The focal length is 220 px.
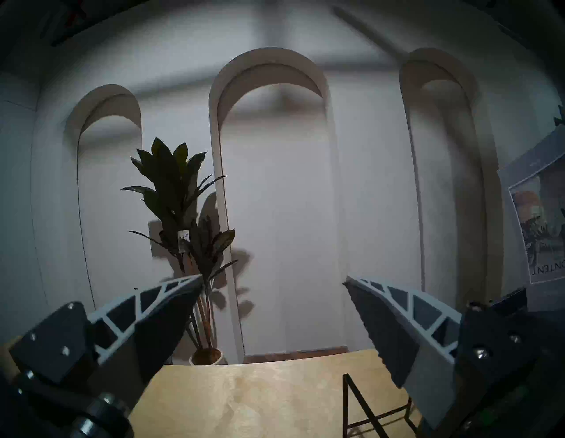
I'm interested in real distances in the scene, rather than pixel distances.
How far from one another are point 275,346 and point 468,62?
2750mm

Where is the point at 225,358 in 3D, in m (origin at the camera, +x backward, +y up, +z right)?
(-1.394, -0.977, -0.372)

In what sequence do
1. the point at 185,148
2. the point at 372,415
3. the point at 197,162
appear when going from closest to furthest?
the point at 372,415 → the point at 185,148 → the point at 197,162

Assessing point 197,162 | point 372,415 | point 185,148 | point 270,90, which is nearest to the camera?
point 372,415

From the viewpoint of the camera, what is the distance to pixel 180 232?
1189mm

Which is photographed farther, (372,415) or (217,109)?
(217,109)

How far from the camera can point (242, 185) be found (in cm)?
154.4

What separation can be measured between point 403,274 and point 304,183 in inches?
35.96

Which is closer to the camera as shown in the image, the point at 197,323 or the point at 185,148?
the point at 185,148

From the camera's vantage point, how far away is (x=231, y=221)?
1557 mm

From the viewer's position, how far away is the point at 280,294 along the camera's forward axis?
1.564 m

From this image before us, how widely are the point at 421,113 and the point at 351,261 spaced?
50.06 inches

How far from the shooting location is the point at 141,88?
1339 mm

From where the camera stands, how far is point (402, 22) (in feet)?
4.252

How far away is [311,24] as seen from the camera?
51.67 inches

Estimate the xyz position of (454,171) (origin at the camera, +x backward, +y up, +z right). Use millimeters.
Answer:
(-1506, 361, 1378)

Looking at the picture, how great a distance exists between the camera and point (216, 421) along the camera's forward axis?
0.309 metres

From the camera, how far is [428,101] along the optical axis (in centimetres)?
149.4

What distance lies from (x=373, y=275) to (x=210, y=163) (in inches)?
50.33

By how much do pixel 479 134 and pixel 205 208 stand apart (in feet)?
7.211

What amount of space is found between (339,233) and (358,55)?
124.0 cm

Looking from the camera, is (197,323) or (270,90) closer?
(197,323)

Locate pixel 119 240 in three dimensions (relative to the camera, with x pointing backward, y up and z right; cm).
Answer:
(-156.0, -18.2, -125.5)
